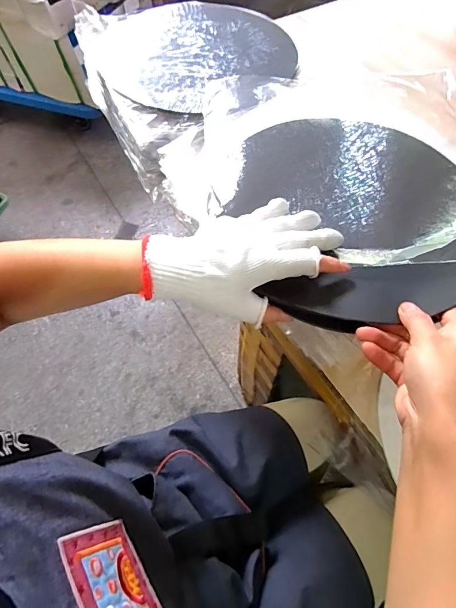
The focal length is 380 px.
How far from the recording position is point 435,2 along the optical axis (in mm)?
895

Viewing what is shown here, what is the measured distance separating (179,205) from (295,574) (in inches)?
18.54

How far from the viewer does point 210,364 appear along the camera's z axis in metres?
1.30

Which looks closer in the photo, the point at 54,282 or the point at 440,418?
the point at 440,418

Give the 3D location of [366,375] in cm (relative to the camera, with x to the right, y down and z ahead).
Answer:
(15.5, 8.0, 43.0)

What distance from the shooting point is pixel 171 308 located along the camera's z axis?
4.551 feet

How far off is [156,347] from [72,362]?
0.28 meters

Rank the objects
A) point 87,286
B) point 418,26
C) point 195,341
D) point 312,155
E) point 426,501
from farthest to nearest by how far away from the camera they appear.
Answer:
point 195,341
point 418,26
point 312,155
point 87,286
point 426,501

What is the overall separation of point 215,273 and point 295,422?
342mm

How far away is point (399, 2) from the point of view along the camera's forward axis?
2.893 ft

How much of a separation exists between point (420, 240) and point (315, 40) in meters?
0.77

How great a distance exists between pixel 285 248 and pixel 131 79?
15.46 inches

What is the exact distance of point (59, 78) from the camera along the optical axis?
5.064 ft

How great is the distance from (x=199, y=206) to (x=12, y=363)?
1.11 meters

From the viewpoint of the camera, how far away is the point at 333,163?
433 millimetres

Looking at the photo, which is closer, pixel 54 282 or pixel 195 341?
pixel 54 282

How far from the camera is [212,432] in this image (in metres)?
0.56

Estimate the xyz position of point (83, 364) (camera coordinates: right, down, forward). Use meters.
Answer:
(-0.482, 0.199, 1.293)

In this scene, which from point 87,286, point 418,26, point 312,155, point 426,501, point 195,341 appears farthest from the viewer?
point 195,341

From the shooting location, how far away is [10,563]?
0.723 ft

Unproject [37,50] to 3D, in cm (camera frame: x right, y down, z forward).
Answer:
(-73.6, -97.8, 147.3)

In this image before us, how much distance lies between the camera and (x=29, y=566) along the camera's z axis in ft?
0.76

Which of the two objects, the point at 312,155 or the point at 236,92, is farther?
the point at 236,92
